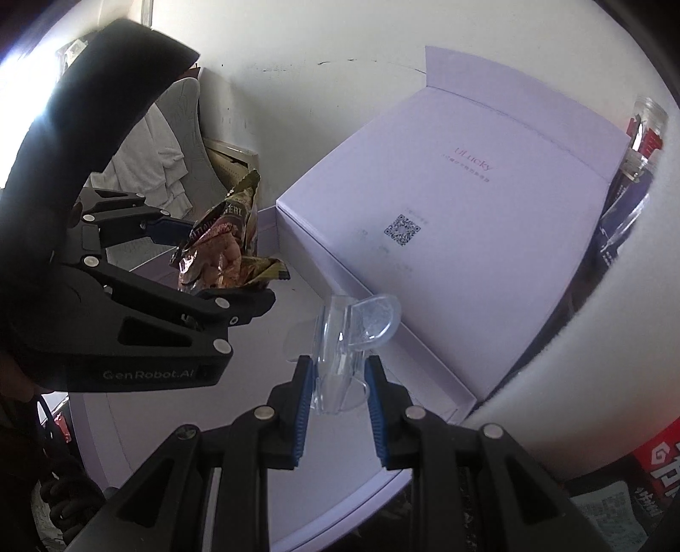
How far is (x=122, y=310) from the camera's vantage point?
6.2 centimetres

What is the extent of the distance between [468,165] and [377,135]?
3.53 inches

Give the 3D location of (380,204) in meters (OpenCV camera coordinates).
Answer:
(0.031, -0.066, 0.181)

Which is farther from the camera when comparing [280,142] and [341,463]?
[280,142]

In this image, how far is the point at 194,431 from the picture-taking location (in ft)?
0.208

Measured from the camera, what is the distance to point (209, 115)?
693 millimetres

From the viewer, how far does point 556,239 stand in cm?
12.8

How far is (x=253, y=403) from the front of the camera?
166mm

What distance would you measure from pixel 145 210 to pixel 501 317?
8.64 inches

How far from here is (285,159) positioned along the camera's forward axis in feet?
1.921

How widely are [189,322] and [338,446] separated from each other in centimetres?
12.4

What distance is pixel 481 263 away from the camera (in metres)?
0.144

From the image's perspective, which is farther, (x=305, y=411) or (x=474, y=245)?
(x=474, y=245)

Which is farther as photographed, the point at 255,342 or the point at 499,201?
the point at 255,342

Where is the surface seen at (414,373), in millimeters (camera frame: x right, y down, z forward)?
(50, 52, 162)

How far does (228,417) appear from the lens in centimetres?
15.7

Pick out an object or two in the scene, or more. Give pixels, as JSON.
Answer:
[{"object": "clear plastic scoop", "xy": [352, 335]}]

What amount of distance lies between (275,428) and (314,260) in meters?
0.152
